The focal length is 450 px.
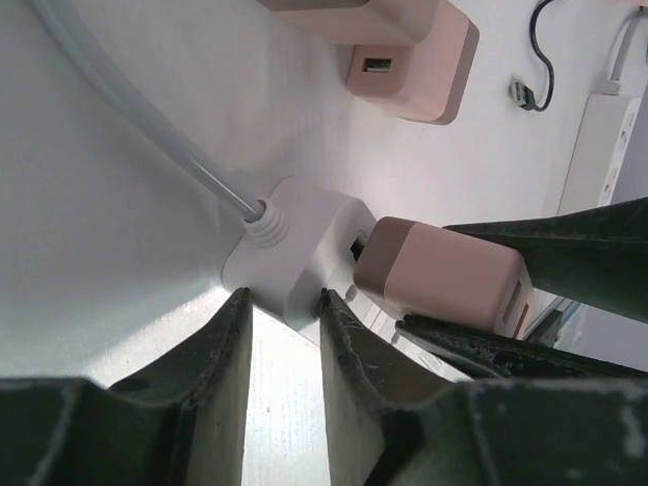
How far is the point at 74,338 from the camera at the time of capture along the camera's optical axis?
0.393 ft

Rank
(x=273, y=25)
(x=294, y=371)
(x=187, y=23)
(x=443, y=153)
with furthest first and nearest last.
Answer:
(x=443, y=153) > (x=294, y=371) > (x=273, y=25) > (x=187, y=23)

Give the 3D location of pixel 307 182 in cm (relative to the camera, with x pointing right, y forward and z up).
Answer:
(-0.6, 15.8, 2.1)

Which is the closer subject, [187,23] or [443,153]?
[187,23]

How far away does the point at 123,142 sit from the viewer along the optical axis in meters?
0.114

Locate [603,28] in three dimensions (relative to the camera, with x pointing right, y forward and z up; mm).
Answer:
(231, 386, 177)

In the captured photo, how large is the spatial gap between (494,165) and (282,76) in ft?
0.654

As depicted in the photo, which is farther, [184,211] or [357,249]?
[357,249]

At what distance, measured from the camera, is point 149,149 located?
0.397ft

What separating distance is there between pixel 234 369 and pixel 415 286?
63 millimetres

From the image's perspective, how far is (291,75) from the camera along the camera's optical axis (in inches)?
5.95

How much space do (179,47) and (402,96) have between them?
7.9 cm

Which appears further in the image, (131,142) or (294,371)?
(294,371)

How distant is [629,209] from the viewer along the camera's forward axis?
108 millimetres

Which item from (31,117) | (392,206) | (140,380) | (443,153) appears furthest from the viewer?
(443,153)

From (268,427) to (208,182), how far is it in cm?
12.4

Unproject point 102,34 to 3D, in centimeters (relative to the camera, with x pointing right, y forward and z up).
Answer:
(-5.4, 10.3, 5.0)

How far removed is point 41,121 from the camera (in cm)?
9.9

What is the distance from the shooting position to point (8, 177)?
97mm

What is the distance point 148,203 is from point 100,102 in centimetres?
3.0

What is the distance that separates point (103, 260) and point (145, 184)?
2.4 centimetres

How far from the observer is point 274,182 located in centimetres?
16.0

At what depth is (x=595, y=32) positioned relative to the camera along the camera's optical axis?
1.226 feet
